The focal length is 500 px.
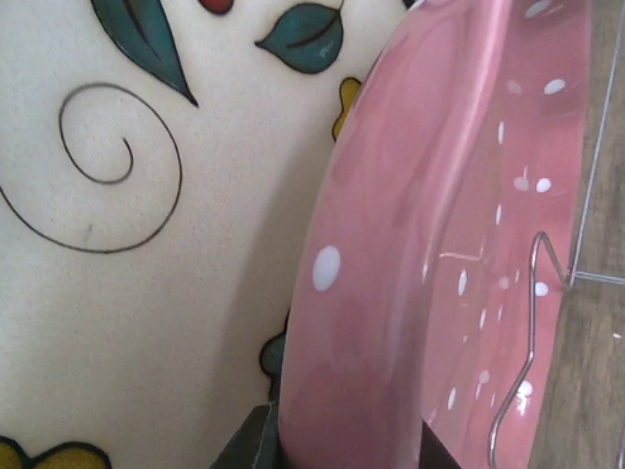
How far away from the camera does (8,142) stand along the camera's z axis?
0.290 feet

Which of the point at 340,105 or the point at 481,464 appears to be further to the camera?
the point at 481,464

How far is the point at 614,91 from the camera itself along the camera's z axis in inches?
10.85

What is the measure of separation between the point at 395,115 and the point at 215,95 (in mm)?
64

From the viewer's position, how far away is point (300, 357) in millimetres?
71

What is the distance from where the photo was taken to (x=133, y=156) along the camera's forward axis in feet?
0.35

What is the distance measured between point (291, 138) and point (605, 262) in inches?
7.16

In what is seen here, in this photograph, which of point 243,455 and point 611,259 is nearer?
point 243,455

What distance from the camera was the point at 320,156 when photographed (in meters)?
0.15

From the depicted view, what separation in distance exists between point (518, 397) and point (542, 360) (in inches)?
0.81

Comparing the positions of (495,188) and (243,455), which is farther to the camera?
(495,188)

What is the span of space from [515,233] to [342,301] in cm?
13.2

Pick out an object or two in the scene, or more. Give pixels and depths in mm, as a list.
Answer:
- dotted plate (428,263): 63 mm

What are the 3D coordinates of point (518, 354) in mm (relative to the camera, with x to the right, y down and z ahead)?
(80, 47, 187)

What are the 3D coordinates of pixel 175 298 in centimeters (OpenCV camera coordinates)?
(-3.2, 1.5, 11.5)

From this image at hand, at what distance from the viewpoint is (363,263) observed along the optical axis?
0.07 metres

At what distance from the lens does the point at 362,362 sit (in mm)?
64

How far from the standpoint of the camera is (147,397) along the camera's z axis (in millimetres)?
110
